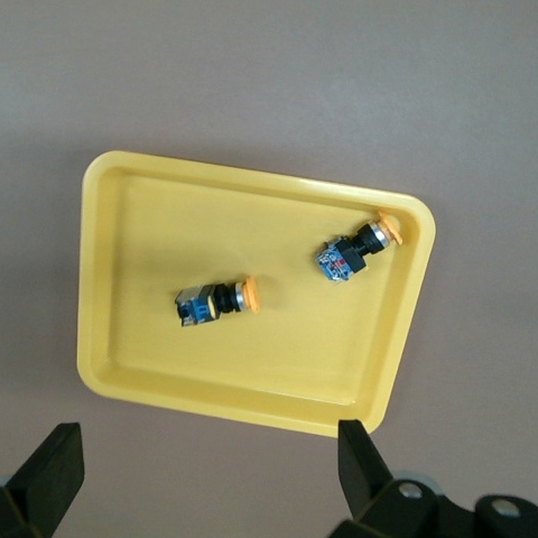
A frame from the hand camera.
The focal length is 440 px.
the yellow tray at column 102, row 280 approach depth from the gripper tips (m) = 0.295
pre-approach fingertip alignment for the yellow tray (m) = left: 0.130; up: 0.015
